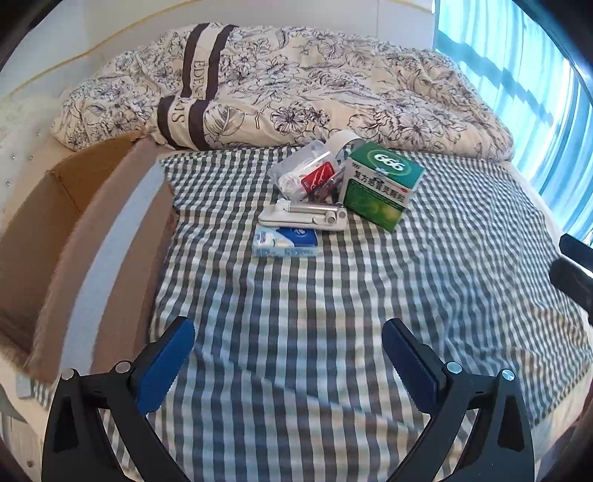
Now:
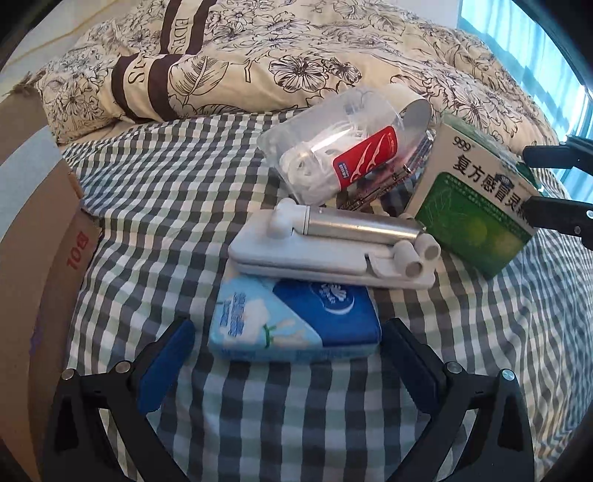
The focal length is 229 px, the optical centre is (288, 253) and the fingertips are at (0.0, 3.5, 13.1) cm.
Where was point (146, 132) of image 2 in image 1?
[193, 159]
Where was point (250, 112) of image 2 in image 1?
[260, 148]
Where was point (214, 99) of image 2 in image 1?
[236, 139]
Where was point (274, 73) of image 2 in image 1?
[274, 122]
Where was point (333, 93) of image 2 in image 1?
[311, 134]
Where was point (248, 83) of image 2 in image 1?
[258, 129]
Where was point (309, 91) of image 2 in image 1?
[296, 133]
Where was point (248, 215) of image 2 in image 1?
[264, 207]
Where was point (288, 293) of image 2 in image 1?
[282, 231]
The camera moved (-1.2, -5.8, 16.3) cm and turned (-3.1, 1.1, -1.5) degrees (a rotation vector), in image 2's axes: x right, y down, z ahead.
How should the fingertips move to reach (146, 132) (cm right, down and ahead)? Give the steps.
In image 1: (193, 159)
Lens distortion: too large to triangulate
Depth by eye ~ 21.3 cm
Right of the camera ~ -17.5 cm
Down from the camera ~ -15.0 cm
From the fingertips = (right, down, depth) - fingertips = (-17.5, -15.0, 21.3) - (0.0, 3.5, 13.1) = (-17.5, -18.5, 8.2) cm
Is that point where the fingertips would close? no
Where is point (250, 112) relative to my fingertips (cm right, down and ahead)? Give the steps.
In image 1: (260, 148)
Lens distortion: too large to triangulate
Depth by eye ~ 24.6 cm
Right of the camera ~ -4.7 cm
Down from the camera ~ -17.8 cm
From the fingertips = (right, down, depth) - fingertips = (-4.7, -17.8, 24.6) - (0.0, 3.5, 13.1) = (-4.7, -21.3, 11.5) cm
Is that point where the fingertips would close? no
